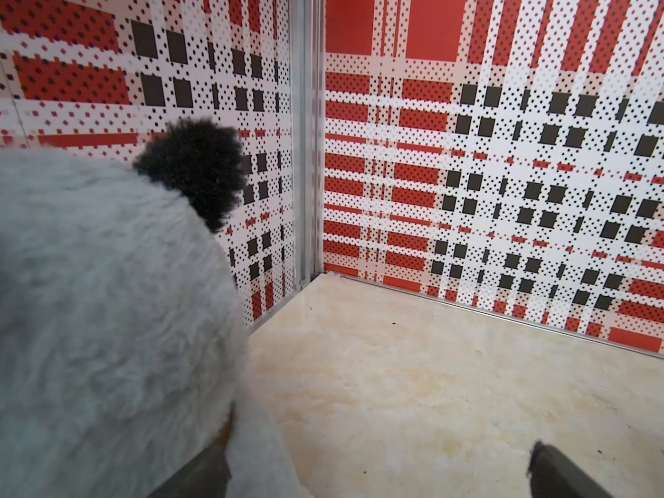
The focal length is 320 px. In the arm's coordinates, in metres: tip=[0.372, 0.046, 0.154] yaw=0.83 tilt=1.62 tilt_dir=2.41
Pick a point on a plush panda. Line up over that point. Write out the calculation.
Plush panda: at (64, 320)
Where the gripper would land: below the picture
Gap right in the picture ≈ -0.075 m
Gap up in the picture ≈ -0.004 m
Picture right, in the arm's axes = (cos(yaw), sin(yaw)) = (cos(0.83), sin(0.83)) = (0.675, 0.738)
Picture up, in the arm's axes = (-sin(yaw), cos(yaw)) = (-0.738, 0.675)
Move = gap right * picture right + gap up * picture up = -0.075 * (0.675, 0.738) + (-0.004) * (-0.738, 0.675) = (-0.048, -0.058) m
Target = tip + move = (0.372, 0.046) + (-0.048, -0.058) = (0.324, -0.012) m
Distance to move = sqrt((-0.048)^2 + (-0.058)^2) = 0.075 m
Already lined up (within 0.02 m)? 0.075 >= 0.02, so no
